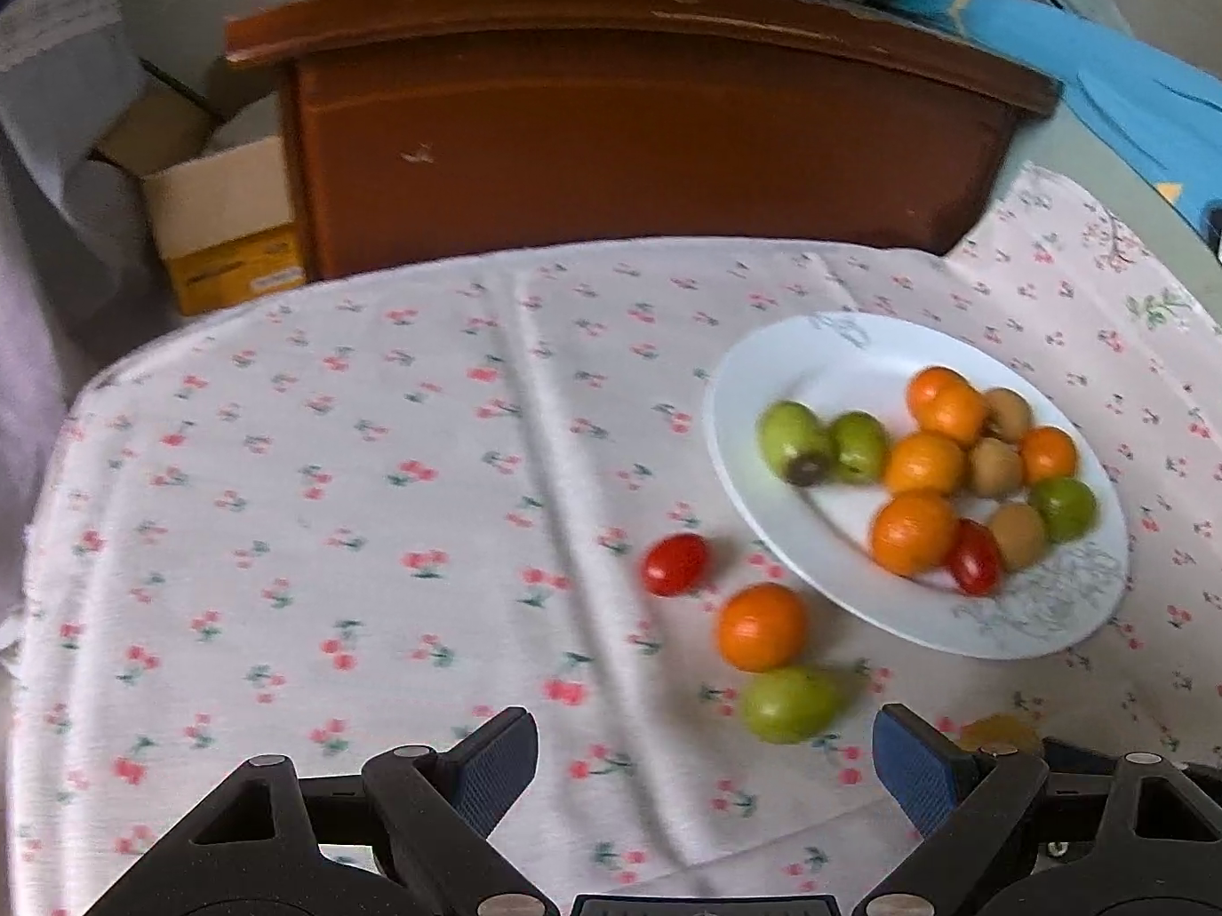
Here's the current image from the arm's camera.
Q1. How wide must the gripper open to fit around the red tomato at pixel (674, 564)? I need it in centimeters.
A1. 2.5 centimeters.

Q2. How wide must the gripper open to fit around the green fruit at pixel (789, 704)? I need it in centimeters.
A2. 2.3 centimeters.

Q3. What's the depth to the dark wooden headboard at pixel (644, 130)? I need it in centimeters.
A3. 30.3 centimeters.

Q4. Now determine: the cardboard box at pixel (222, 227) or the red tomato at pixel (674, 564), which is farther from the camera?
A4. The cardboard box.

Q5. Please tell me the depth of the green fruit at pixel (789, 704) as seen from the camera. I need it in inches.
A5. 7.3 inches.

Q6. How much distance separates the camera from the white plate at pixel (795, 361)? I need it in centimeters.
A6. 30.4 centimeters.

